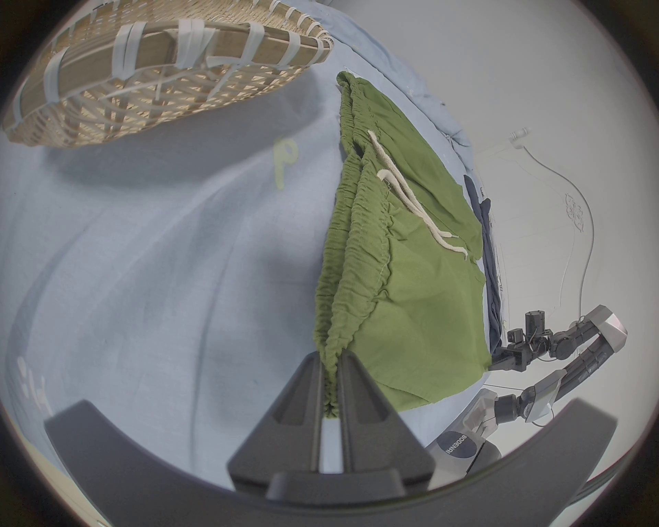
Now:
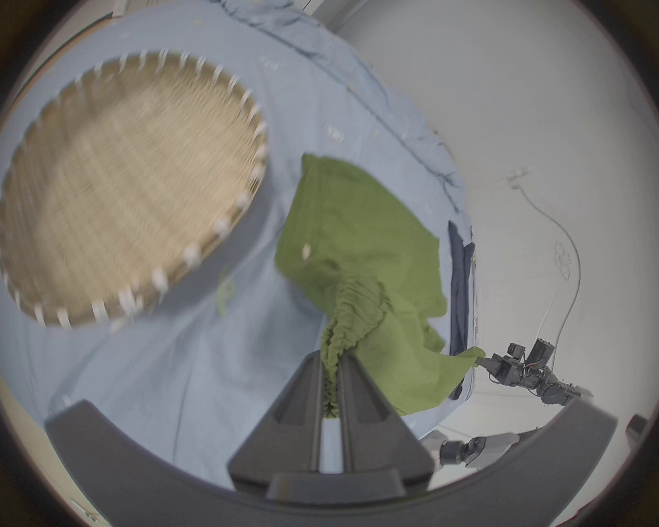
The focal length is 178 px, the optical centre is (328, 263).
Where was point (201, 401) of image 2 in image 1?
[241, 333]
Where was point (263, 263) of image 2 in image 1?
[321, 146]
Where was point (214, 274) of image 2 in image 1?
[265, 143]
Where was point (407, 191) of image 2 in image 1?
[426, 137]
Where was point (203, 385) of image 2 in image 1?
[245, 299]
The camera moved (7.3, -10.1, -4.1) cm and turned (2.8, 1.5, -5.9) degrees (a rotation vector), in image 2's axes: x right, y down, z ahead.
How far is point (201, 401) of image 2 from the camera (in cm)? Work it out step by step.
Match in image 1: (241, 333)
Lens distortion: too large to triangulate
Depth by eye ≈ 12.6 cm
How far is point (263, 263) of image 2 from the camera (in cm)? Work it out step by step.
Match in image 1: (321, 146)
Lens distortion: too large to triangulate
Depth by eye ≈ 19.3 cm
